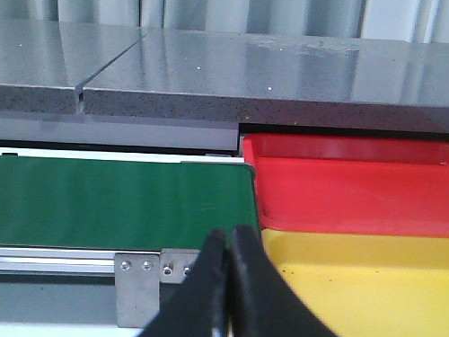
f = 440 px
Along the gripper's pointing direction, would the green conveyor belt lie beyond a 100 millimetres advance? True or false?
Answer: true
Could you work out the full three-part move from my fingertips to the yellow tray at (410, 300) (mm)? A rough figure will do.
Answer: right by 153 millimetres, down by 192 millimetres, forward by 215 millimetres
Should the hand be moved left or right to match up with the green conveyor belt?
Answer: left
